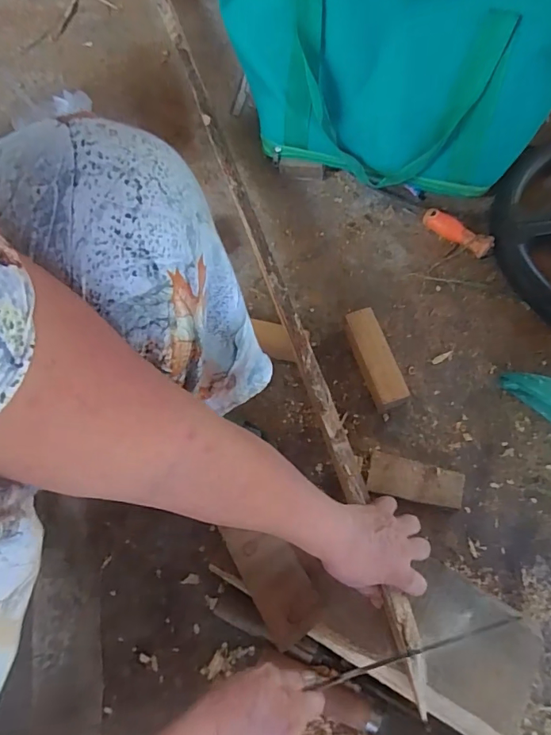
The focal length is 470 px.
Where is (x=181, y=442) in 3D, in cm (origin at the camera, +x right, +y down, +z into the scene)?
(-4.8, 4.1, 26.0)

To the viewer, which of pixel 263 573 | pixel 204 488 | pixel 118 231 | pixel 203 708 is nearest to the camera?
pixel 118 231

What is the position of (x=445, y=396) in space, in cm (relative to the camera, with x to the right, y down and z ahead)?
(23.2, 4.0, 61.2)

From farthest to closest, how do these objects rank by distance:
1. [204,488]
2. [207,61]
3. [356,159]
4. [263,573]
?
[207,61]
[356,159]
[263,573]
[204,488]

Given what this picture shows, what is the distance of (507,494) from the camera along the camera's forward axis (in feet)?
1.823

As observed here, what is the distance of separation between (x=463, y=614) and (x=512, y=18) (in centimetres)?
72.2

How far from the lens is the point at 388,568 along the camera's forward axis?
1.408 ft

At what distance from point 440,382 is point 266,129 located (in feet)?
1.586

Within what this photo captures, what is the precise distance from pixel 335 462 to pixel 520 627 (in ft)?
0.833

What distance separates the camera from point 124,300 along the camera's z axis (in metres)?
0.252

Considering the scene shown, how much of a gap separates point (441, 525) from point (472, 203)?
50.8cm

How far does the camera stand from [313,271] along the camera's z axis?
0.710 m

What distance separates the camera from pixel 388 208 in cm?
75.0

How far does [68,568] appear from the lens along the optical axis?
51.0 centimetres

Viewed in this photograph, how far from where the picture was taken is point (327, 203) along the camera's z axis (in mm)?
766

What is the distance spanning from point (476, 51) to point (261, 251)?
0.392 meters

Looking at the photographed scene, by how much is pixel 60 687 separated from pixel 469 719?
393 mm

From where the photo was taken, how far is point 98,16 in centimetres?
104.9

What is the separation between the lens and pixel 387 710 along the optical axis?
47.2 centimetres

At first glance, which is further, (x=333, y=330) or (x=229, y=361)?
(x=333, y=330)

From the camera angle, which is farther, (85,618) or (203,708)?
(85,618)

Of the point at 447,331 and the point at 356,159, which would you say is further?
the point at 356,159

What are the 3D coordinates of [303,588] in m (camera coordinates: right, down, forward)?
(0.032, 0.229, 0.481)
